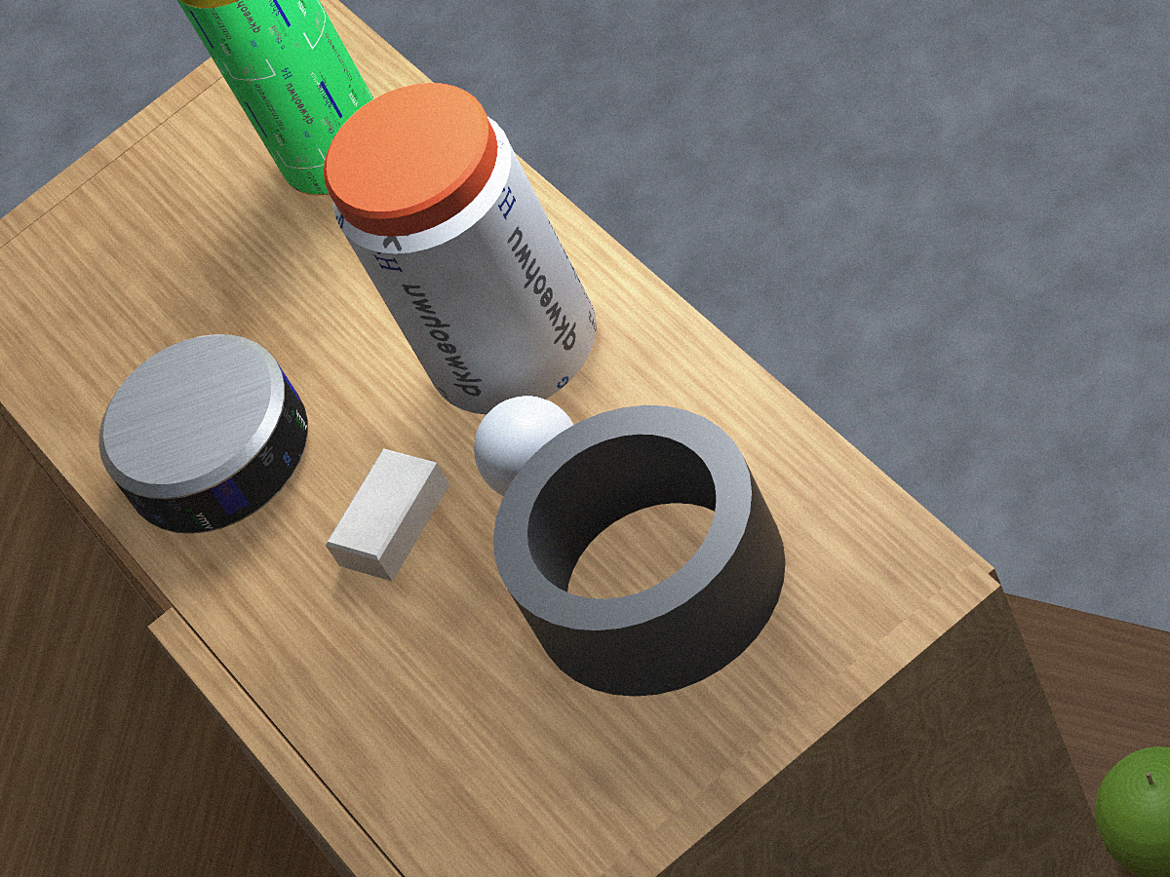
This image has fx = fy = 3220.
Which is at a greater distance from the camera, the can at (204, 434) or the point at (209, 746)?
the point at (209, 746)
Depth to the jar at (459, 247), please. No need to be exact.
1.3 m
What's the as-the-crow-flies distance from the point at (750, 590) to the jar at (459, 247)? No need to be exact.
0.2 m
